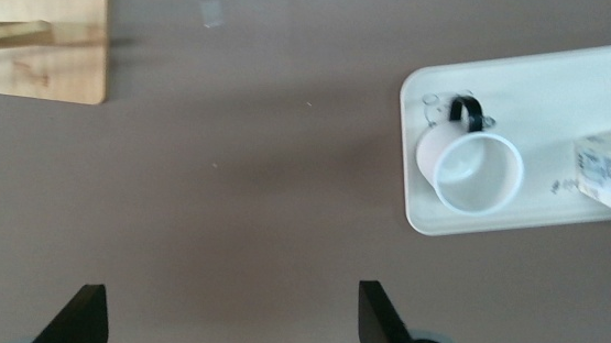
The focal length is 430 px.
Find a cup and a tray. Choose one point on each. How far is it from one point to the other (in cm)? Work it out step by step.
Cup: pixel (472, 165), depth ≈ 54.1 cm
Tray: pixel (546, 99), depth ≈ 51.7 cm
Gap across the image ≈ 11.4 cm
Depth gap = 54.1 − 51.7 = 2.4 cm
Straight-line distance = √(gap across the image² + depth gap²) = √(11.4² + 2.4²) = 11.6 cm
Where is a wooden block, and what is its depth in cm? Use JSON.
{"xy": [66, 70], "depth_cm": 52.9}
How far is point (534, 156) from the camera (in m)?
0.534
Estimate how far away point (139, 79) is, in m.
0.535
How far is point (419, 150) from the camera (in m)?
0.534
